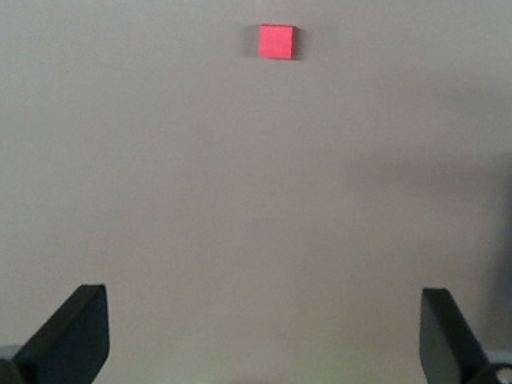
As viewed from the wrist camera, by how much is the red cube seen at (277, 41) above or below the gripper's line?
Up 4.4 in.
Would the gripper still be short of the red cube seen at (277, 41) after advancing 32 in in the direction it points?
No.
